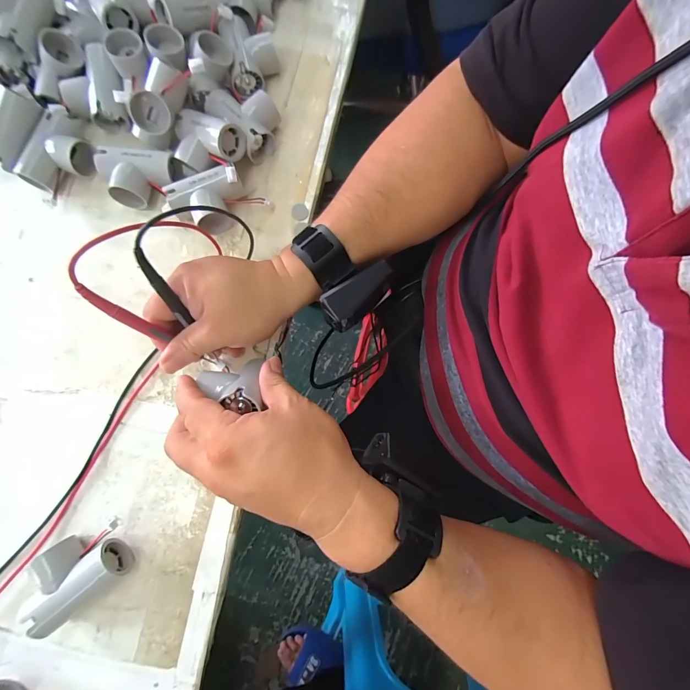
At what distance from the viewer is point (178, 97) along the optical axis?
360 millimetres

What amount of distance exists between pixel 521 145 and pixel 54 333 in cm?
46.0

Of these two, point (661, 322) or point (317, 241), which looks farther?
point (317, 241)

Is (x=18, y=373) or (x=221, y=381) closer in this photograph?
(x=221, y=381)

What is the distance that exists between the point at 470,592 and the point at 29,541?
0.373m

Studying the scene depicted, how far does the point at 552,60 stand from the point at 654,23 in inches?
2.39

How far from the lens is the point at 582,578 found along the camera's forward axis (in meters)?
0.238

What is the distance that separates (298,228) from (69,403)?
0.282 metres

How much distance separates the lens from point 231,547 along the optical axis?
0.310 m

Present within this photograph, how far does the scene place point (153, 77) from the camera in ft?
1.065

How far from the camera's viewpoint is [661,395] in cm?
16.4

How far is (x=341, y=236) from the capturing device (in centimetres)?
28.3

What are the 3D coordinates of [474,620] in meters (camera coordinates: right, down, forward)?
(0.078, 0.167, 0.206)

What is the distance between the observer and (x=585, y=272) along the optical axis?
0.197 metres

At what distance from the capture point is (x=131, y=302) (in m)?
0.345

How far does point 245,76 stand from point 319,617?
1197 mm

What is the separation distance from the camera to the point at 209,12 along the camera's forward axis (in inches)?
14.17

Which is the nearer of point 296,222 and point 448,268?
point 448,268

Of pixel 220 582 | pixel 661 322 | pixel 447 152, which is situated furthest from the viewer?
pixel 220 582

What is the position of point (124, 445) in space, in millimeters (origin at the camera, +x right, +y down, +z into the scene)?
(-206, 94, 318)

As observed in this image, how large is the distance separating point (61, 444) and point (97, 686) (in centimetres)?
20.4

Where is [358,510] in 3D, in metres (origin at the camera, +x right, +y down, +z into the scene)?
(0.008, 0.102, 0.211)

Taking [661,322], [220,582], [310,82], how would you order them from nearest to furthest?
[661,322]
[220,582]
[310,82]
